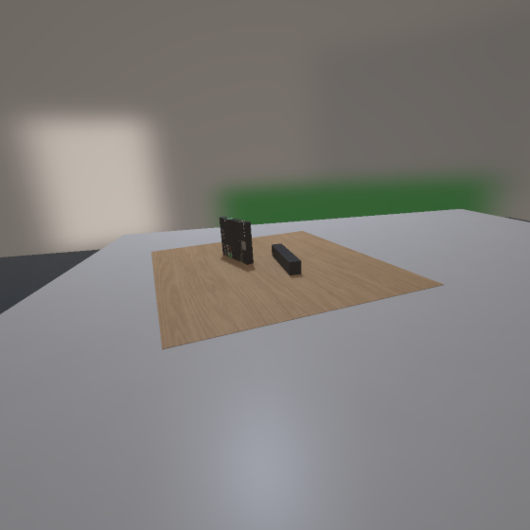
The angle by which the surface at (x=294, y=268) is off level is 90°.
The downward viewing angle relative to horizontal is 18°.
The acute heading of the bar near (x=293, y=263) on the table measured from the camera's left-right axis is 78°.
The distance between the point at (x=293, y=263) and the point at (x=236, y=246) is 15.2cm.
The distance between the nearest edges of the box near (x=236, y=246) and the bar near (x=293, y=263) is 4.6cm.
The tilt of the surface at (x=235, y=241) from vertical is 0°.
